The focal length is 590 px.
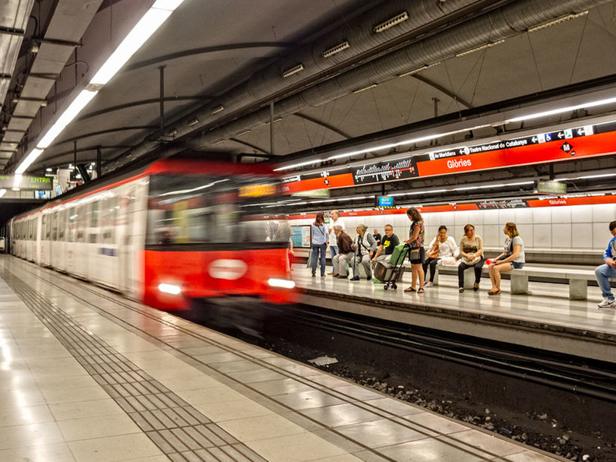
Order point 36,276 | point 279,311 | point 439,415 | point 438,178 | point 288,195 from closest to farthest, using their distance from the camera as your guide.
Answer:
point 439,415 < point 288,195 < point 279,311 < point 36,276 < point 438,178

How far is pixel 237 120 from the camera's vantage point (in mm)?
17769

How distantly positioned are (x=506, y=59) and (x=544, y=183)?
413cm

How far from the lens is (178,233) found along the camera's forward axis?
9.09 meters

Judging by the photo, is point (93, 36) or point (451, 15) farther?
point (93, 36)

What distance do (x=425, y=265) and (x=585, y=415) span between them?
6976mm

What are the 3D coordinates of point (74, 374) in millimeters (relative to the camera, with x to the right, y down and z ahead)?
(-2244, 1381, 5692)

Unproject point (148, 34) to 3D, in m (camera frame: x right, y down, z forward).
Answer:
(-1.82, -2.24, 6.78)

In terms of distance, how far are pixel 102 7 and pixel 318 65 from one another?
4021 mm

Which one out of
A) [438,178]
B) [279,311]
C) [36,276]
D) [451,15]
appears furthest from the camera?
[438,178]

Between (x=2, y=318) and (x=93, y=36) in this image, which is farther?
(x=93, y=36)

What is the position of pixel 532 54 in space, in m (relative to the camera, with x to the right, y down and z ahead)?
(5.50, -4.32, 14.52)

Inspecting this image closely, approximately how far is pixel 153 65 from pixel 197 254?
6.30m

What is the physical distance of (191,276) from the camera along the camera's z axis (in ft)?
29.8

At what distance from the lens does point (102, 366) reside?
6086 mm

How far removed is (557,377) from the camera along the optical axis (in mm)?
7247

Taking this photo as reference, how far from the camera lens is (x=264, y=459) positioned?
3640mm

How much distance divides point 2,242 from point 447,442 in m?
46.2

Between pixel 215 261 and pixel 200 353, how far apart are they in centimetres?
247

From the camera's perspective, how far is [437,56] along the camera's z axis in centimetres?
995

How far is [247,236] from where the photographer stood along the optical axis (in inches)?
373

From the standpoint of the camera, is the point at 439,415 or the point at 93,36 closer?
the point at 439,415

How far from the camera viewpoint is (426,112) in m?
19.5
